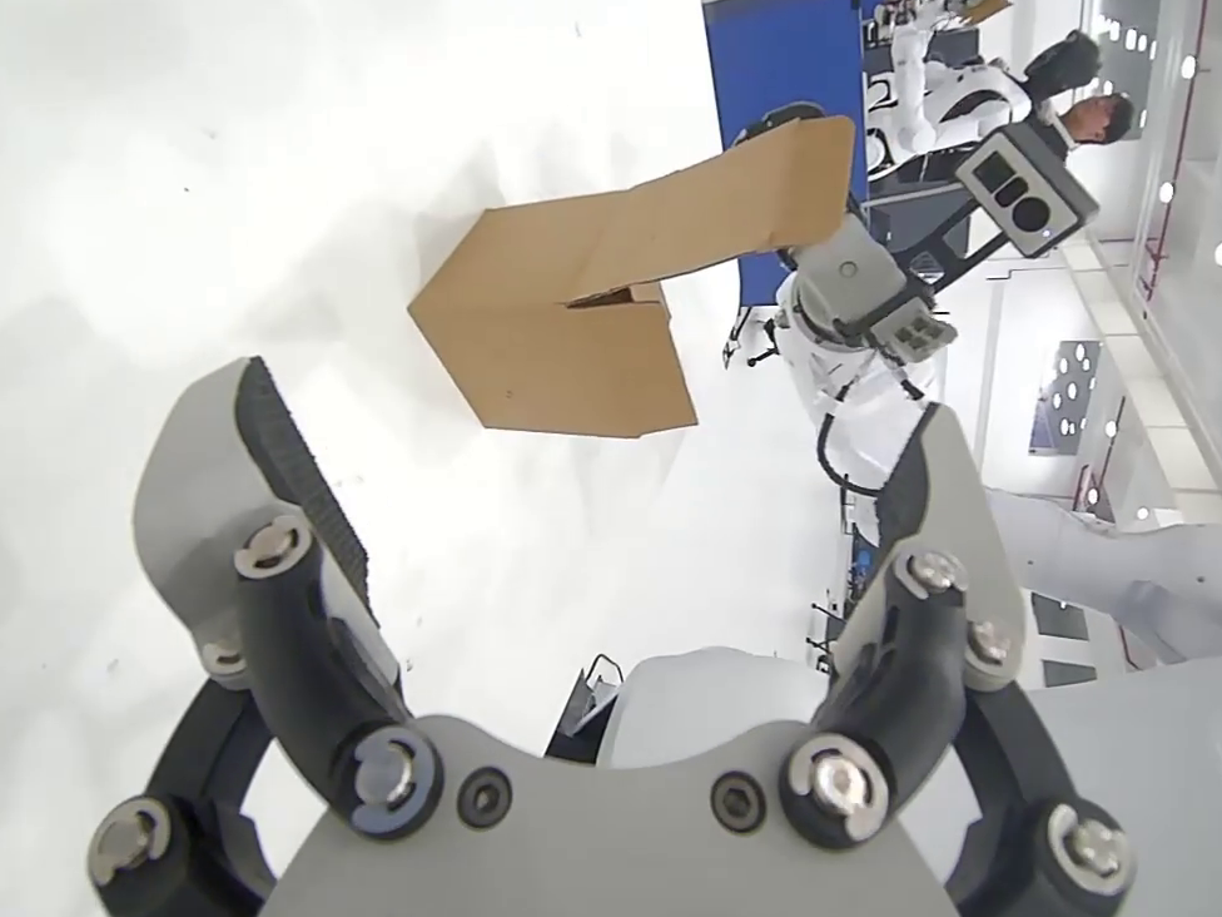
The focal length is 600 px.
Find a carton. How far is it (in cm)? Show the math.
Location: (565, 332)
Endpoints: (622, 191), (689, 426)
Span in pixels = sqrt((689 - 622)**2 + (426 - 191)**2) = 244 px
Physical span ~ 10.4 cm
Distance from the camera = focal length * physical span / span in pixels = 600 * 10.4 / 244 = 25.6 cm
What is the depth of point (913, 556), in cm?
8.5
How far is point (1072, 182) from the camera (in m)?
0.291
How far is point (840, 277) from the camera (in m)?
0.314
